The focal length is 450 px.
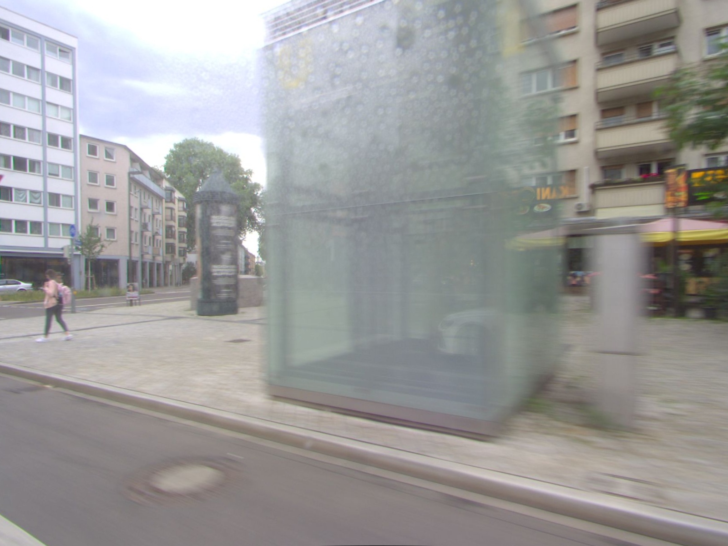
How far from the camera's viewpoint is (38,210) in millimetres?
43807

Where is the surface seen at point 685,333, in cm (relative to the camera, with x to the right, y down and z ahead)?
(755, 137, 1030)

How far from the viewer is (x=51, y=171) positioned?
147 feet

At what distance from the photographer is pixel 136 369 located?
7.22 m

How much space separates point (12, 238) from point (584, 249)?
4789 centimetres

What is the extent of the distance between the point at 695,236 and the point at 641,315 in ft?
44.1

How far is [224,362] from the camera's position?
25.6 feet

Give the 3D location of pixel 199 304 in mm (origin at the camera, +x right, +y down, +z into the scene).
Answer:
(-6123, 1141, 16773)

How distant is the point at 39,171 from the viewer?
4421cm

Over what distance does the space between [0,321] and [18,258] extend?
37328 millimetres

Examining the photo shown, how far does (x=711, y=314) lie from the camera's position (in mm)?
12322

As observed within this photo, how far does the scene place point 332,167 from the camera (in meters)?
4.80

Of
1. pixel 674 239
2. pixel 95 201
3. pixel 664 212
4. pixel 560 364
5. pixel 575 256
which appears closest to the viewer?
pixel 560 364

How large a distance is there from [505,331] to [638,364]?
51.1 inches

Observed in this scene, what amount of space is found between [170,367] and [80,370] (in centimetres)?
134

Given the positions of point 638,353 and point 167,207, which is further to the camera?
point 167,207

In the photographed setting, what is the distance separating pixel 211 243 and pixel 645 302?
15056mm

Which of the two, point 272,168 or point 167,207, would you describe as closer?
point 272,168

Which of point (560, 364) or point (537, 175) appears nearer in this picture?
point (537, 175)

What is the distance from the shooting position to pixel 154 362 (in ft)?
26.2

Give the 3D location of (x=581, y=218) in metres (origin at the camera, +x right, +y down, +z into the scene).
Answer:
(11.33, -2.74, 23.04)

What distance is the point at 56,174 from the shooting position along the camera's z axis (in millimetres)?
45535

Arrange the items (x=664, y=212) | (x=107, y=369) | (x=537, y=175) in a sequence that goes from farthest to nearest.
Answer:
(x=664, y=212), (x=107, y=369), (x=537, y=175)
